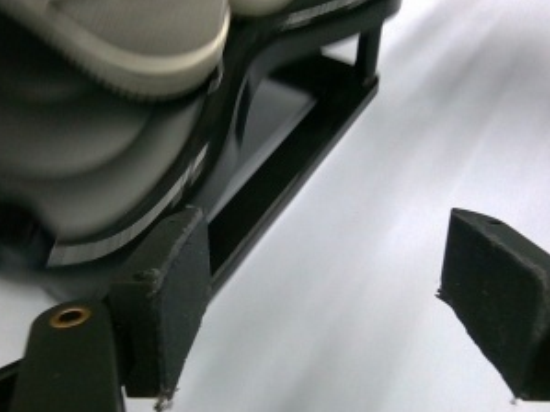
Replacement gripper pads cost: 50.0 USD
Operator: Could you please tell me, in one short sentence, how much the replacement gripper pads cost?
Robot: The replacement gripper pads cost 50.0 USD.
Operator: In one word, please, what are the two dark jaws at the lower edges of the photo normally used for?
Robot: Gripping
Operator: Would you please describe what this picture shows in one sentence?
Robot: Two dark gripper jaws are seen over a white surface, with a blurry black frame and a grey item with a cream rim at the upper left.
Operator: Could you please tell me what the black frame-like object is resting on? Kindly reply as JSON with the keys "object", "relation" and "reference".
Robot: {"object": "black frame-like object", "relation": "on", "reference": "white surface"}
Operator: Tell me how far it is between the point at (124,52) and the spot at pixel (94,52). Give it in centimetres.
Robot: 1.1 cm
